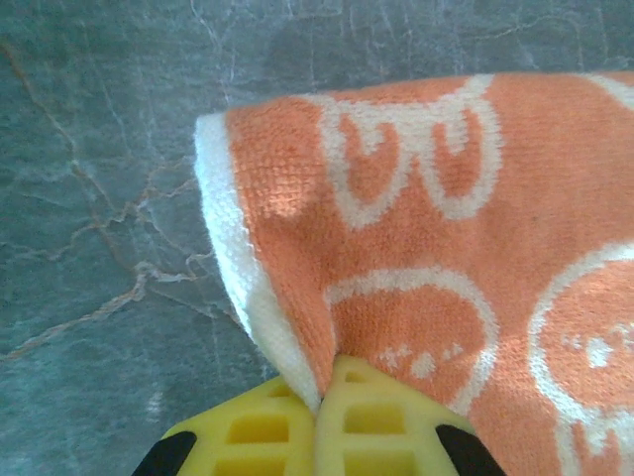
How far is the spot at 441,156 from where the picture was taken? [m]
Approximately 0.082 metres

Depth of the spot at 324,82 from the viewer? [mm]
Approximately 95 millimetres

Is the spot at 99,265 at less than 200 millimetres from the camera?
Yes

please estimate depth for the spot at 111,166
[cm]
Approximately 9.1 centimetres

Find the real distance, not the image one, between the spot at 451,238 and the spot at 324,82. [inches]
Approximately 1.9 inches

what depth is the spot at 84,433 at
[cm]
Approximately 9.5 centimetres

